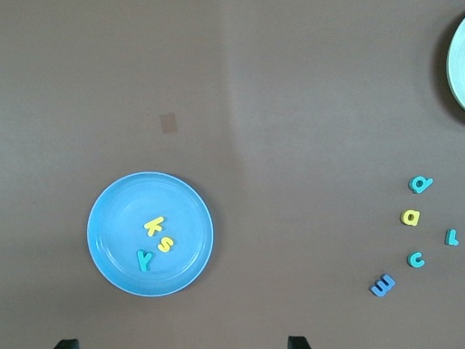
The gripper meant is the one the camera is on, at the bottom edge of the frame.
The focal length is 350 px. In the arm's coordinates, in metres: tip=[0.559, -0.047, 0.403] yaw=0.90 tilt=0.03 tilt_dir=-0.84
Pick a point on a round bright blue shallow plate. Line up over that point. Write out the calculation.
Round bright blue shallow plate: at (141, 198)
Where the gripper would land: (202, 221)
Error right in the picture ≈ -0.097 m
Error up in the picture ≈ 0.040 m
Picture right, in the arm's axes = (cos(yaw), sin(yaw)) = (cos(0.90), sin(0.90)) = (0.622, 0.783)
Picture up, in the arm's axes = (-sin(yaw), cos(yaw)) = (-0.783, 0.622)
Move = error right * picture right + error up * picture up = -0.097 * (0.622, 0.783) + 0.040 * (-0.783, 0.622) = (-0.092, -0.051) m
Goal = tip + move = (0.559, -0.047) + (-0.092, -0.051) = (0.467, -0.098) m
Length of the move = sqrt((-0.092)^2 + (-0.051)^2) = 0.105 m
Lined up already (within 0.02 m)? 0.105 >= 0.02, so no
